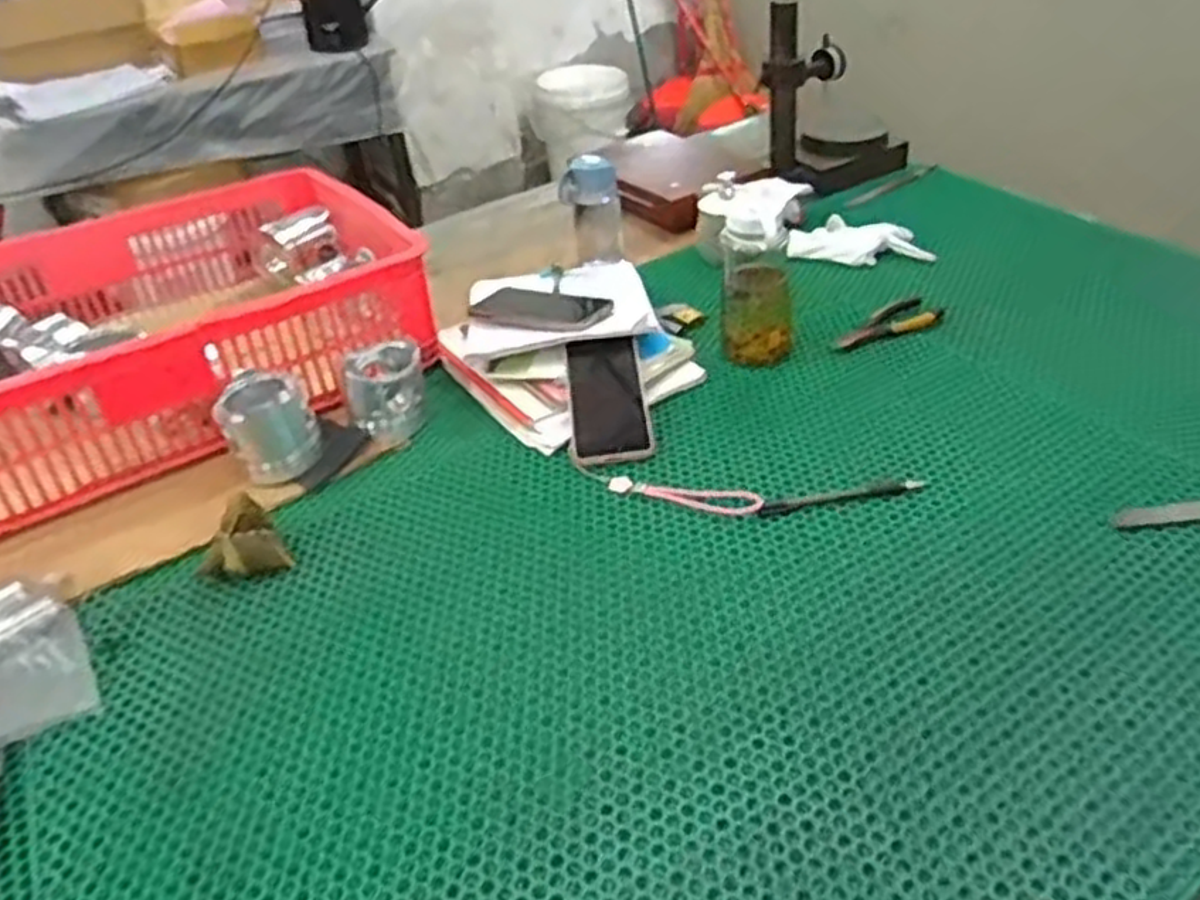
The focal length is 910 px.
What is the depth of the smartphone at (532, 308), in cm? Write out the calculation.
Edges: (469, 307), (612, 310)
Actual span across the view ≈ 16.8 cm
Span in pixels = √((612 − 469)² + (310 − 307)²) = 143 px
Depth = focal length × actual span ÷ span in pixels = 910 × 16.8 ÷ 143 = 106.9 cm
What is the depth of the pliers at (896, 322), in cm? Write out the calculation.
Edges: (835, 341), (945, 311)
Actual span across the view ≈ 13.5 cm
Span in pixels = √((945 − 835)² + (341 − 311)²) = 114 px
Depth = focal length × actual span ÷ span in pixels = 910 × 13.5 ÷ 114 = 107.8 cm
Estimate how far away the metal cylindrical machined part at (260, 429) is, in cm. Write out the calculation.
Edges: (267, 371), (267, 487)
Actual span across the view ≈ 11.7 cm
Span in pixels = 487 − 371 = 116 px
Depth = focal length × actual span ÷ span in pixels = 910 × 11.7 ÷ 116 = 91.8 cm
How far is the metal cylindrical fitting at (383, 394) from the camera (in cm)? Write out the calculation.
Edges: (384, 342), (384, 448)
Actual span across the view ≈ 11.3 cm
Span in pixels = 448 − 342 = 106 px
Depth = focal length × actual span ÷ span in pixels = 910 × 11.3 ÷ 106 = 97.0 cm
